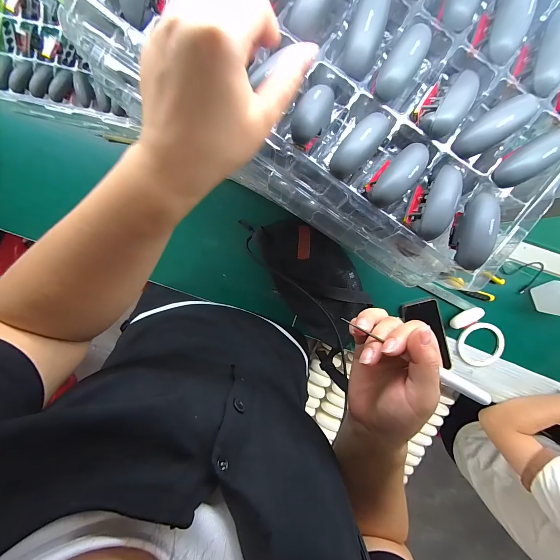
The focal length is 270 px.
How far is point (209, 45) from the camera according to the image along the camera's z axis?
138 mm

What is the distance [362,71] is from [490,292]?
545mm

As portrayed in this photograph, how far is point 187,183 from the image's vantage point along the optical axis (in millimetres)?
174

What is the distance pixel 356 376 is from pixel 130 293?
0.219m

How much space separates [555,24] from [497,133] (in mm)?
92

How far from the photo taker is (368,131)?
0.219 m

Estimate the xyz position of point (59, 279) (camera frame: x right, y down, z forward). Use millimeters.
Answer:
(-158, -1, 195)

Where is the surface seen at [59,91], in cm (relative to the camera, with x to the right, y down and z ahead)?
(-43.9, -37.7, 54.4)

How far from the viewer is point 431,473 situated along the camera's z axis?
1.588 m

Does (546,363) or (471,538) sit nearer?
(546,363)

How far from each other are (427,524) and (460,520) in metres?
0.190

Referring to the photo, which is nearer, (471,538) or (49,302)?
(49,302)

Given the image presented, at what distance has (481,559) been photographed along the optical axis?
145.8 cm

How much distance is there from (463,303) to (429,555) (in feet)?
6.256

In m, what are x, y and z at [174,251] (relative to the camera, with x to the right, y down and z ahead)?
(-0.225, -0.060, 0.581)

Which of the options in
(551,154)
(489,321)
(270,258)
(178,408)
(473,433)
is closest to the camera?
(178,408)

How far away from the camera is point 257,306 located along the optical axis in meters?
0.627

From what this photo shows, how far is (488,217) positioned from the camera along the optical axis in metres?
0.224

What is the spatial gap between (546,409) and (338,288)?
1.719ft

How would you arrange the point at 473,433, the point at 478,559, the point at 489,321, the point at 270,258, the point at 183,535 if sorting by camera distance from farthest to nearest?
the point at 478,559 > the point at 473,433 > the point at 489,321 > the point at 270,258 > the point at 183,535

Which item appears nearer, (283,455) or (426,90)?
(283,455)

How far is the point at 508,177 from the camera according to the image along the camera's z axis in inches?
8.76

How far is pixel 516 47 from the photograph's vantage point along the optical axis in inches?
8.36
